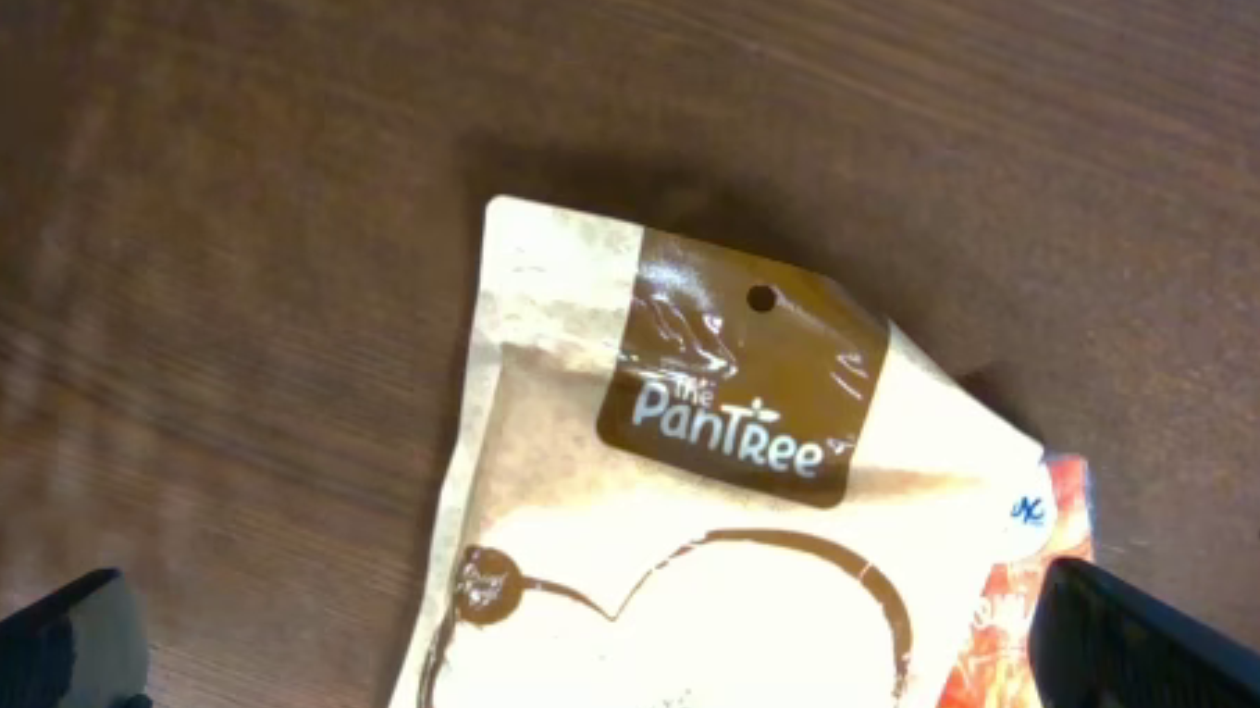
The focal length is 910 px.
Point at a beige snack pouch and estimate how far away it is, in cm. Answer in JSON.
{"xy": [731, 484], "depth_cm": 24.5}
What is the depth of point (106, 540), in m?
0.274
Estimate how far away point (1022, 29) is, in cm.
27.2
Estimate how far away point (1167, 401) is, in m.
0.267
